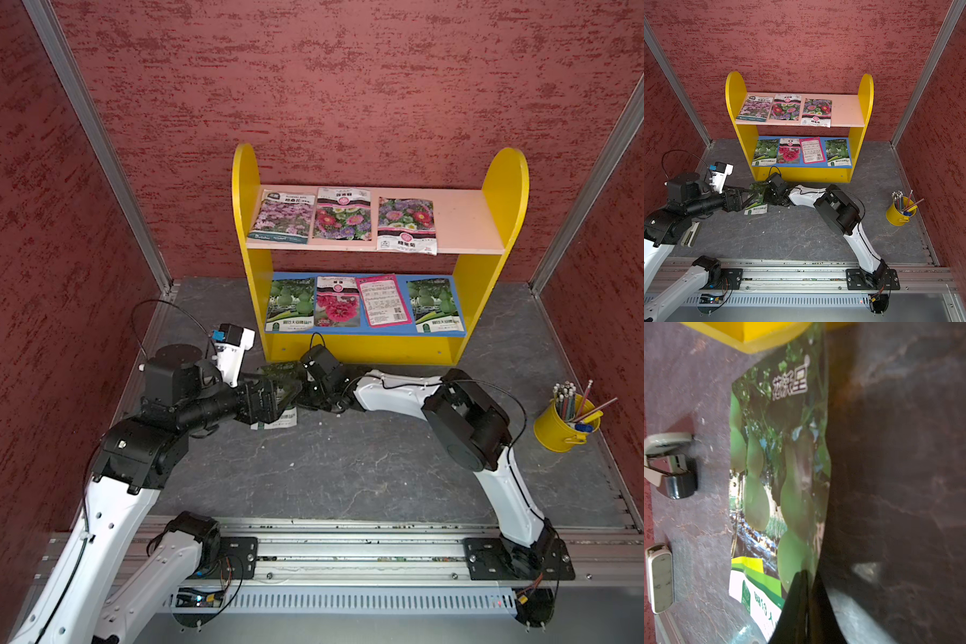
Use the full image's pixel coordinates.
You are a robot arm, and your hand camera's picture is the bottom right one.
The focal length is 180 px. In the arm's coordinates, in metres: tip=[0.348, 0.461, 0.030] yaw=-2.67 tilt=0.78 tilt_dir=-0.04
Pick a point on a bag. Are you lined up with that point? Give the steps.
Bag: pixel (782, 477)
Spot straight below the gripper: (820, 571)
Gap right in the image ≈ -0.019 m
Gap up in the image ≈ 0.051 m
Image right, in the arm's axes = (cos(yaw), sin(yaw)) = (cos(-2.67), sin(-2.67)) = (-0.891, -0.454)
Image up, in the arm's axes = (-sin(yaw), cos(yaw)) = (0.454, -0.891)
Move = gap right × image right + gap up × image up = -0.019 × (-0.891, -0.454) + 0.051 × (0.454, -0.891) = (0.040, -0.037) m
Target = tip + move = (0.348, 0.461) + (0.040, -0.037) = (0.388, 0.424) m
Distance to move = √(0.040² + (-0.037)²) = 0.054 m
Lined up (within 0.02 m)? 0.054 ≥ 0.02, so no
